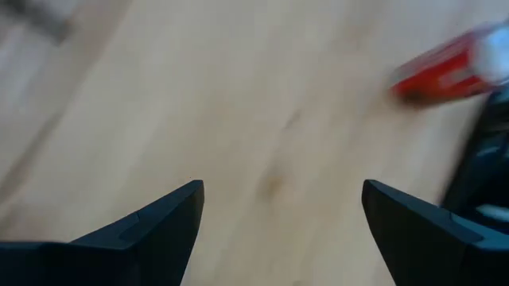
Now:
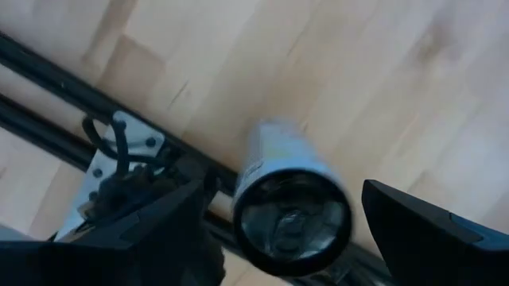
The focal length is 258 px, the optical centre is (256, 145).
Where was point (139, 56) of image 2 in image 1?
[33, 216]
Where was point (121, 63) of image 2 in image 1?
[15, 224]
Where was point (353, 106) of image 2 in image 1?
[224, 233]
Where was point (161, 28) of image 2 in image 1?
[53, 192]
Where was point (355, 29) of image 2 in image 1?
[214, 175]
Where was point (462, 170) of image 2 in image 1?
[329, 272]
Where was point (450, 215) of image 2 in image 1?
on the gripper
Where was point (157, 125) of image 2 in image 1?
hidden
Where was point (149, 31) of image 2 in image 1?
[42, 195]
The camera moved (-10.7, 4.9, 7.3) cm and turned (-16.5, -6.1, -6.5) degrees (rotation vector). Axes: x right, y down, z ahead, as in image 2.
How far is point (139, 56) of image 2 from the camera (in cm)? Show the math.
Match in image 1: (33, 216)
Lens distortion: small
With the camera's turn undone = (33, 216) rotated by (16.5, 6.1, 6.5) degrees = (79, 116)
Parallax in x = 79 - 139 = -60 px
Pixels from centre = 79 - 256 = -177 px
Depth = (focal length * move right - pixels from centre * move ahead) / parallax = (258 * (-10.7) - (-177) * 7.3) / (-60) = (-2760.6 - (-1292.1)) / (-60) = -1468.5 / (-60) = 24.5 cm
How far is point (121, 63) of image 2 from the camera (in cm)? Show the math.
Match in image 1: (15, 224)
Lens distortion: small
With the camera's turn undone = (15, 224) rotated by (16.5, 6.1, 6.5) degrees = (65, 121)
Parallax in y = 121 - 63 = 58 px
Pixels from centre = 121 - 145 = -24 px
Depth = (focal length * move down - pixels from centre * move ahead) / parallax = (258 * 4.9 - (-24) * 7.3) / 58 = (1264.2 - (-175.2)) / 58 = 1439.4 / 58 = 24.8 cm
